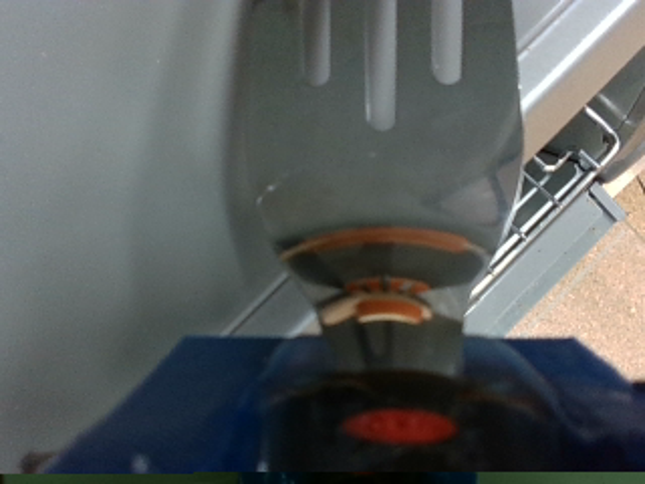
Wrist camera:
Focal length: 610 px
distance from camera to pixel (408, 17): 10.2 centimeters
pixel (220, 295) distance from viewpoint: 11.7 centimeters
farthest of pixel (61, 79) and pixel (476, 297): pixel (476, 297)
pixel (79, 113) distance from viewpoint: 12.1 centimeters
